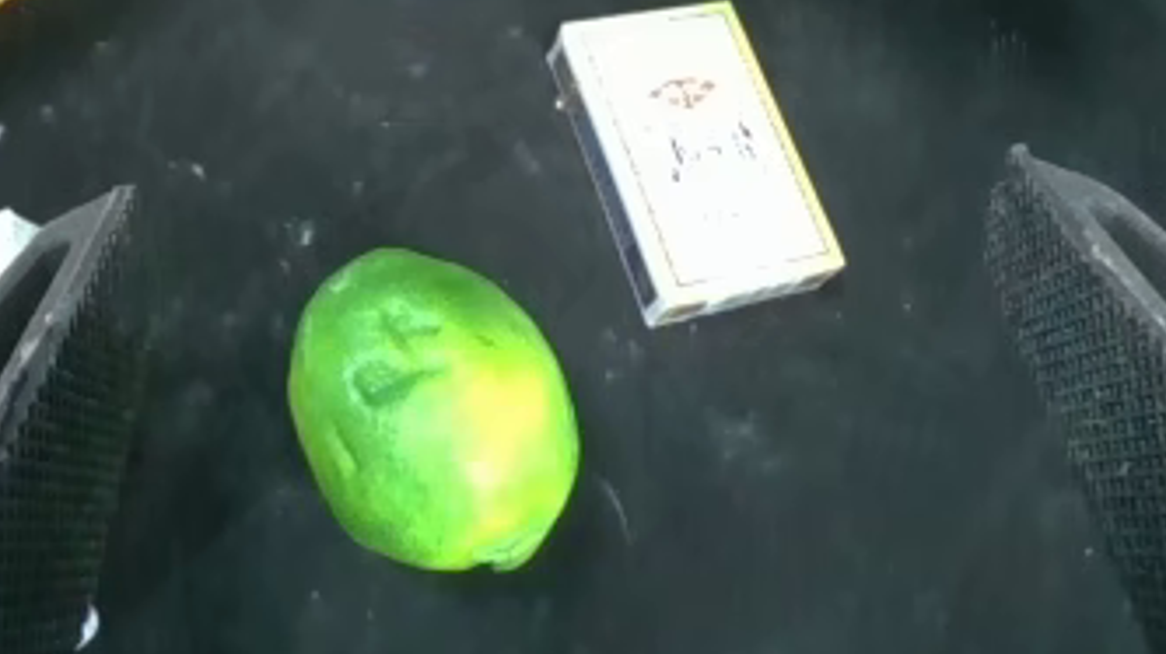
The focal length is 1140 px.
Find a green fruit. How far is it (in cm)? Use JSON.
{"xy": [428, 410], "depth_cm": 24.9}
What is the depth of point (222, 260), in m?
0.314
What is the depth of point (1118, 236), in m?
0.102
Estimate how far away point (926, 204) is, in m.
0.379
